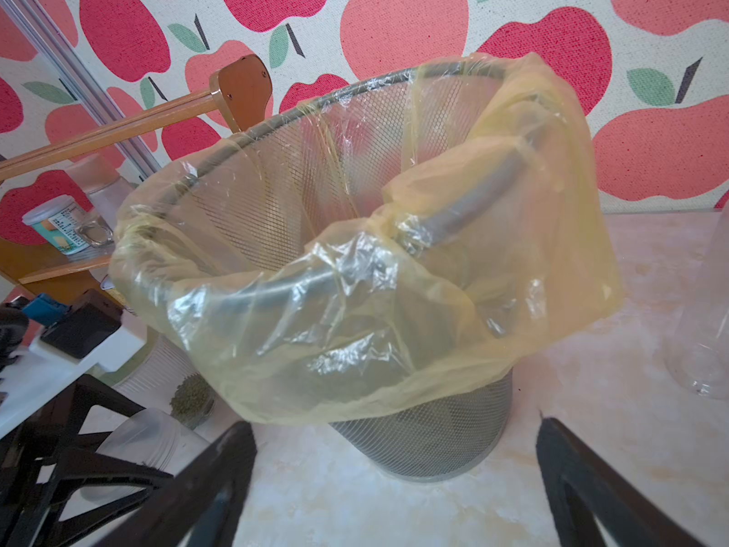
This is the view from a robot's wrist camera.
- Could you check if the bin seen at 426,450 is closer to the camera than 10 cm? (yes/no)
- No
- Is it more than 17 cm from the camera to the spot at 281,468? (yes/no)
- Yes
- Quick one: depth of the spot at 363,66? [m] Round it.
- Approximately 0.47 m
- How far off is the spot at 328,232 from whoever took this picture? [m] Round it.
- Approximately 0.09 m
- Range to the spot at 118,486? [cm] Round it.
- Approximately 21 cm
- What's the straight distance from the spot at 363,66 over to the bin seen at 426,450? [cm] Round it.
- Approximately 49 cm
